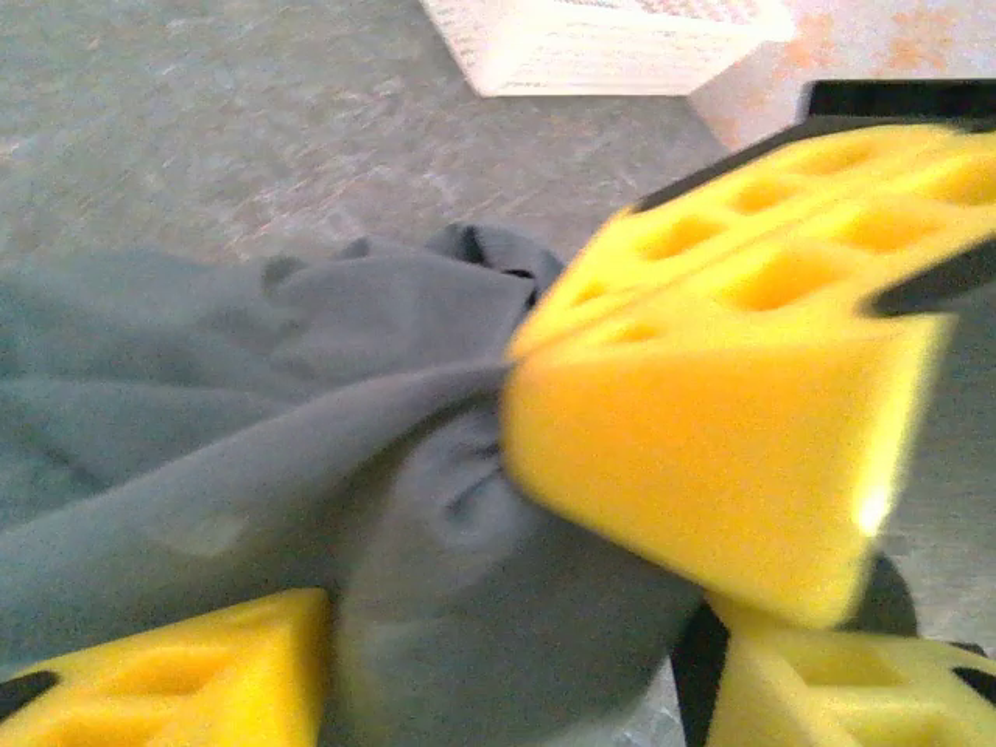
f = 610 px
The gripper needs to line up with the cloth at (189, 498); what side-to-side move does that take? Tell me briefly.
3.8 cm left, approximately.
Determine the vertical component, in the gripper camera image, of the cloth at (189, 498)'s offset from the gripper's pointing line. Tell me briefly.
2.6 cm up in the wrist view.
